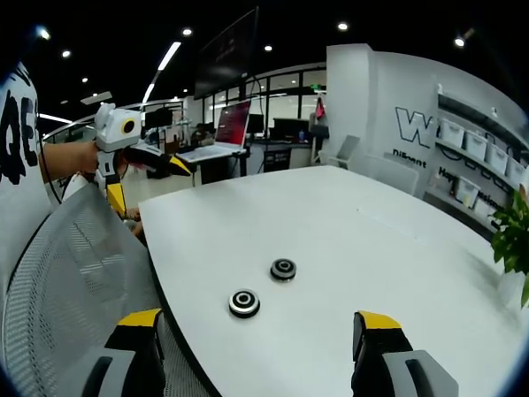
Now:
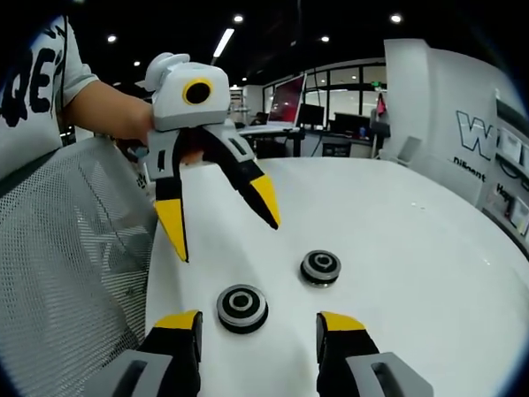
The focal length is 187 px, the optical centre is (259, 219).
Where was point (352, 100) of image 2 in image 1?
[291, 102]
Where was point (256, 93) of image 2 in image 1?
[196, 104]
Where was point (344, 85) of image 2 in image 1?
[283, 89]
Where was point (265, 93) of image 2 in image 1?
[205, 103]
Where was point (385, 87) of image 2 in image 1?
[324, 88]
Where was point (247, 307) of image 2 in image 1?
[248, 301]
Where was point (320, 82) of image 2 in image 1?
[259, 89]
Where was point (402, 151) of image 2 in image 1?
[341, 150]
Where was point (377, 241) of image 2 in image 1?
[319, 244]
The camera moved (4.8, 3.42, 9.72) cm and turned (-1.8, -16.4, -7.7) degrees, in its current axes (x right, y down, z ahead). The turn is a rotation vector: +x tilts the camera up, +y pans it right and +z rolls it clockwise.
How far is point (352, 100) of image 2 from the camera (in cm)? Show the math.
Same point in image 1: (291, 102)
Lens distortion: too large to triangulate
Estimated depth ~ 294.7 cm
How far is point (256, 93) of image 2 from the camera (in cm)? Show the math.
Same point in image 1: (196, 104)
Lens distortion: too large to triangulate
Estimated depth ~ 452.3 cm
